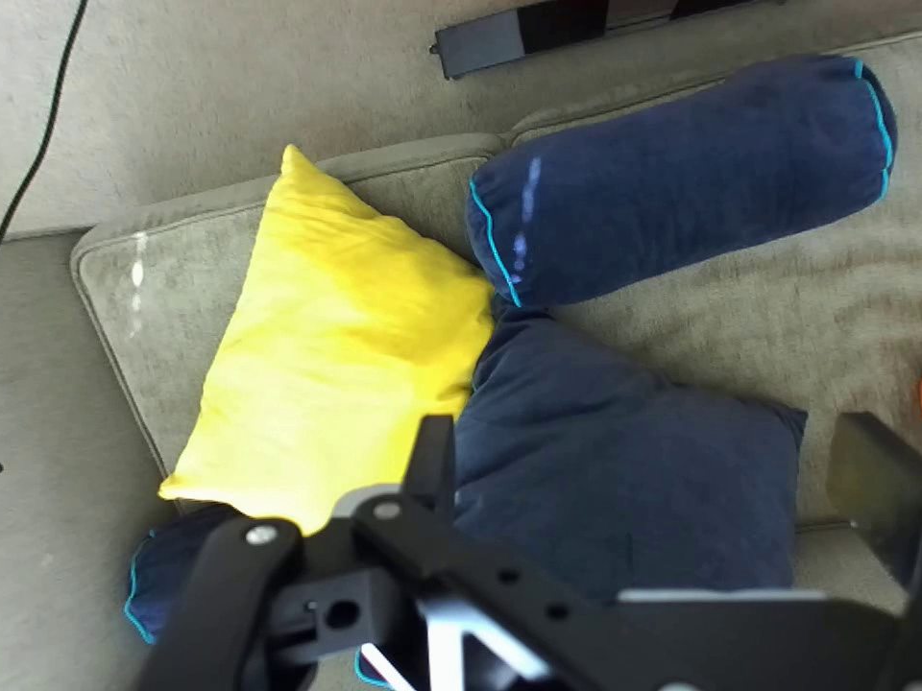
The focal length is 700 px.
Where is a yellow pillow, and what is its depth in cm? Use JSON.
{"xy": [358, 332], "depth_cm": 73.6}
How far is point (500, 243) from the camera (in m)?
0.701
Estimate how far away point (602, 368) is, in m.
0.740
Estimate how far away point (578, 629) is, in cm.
8.2
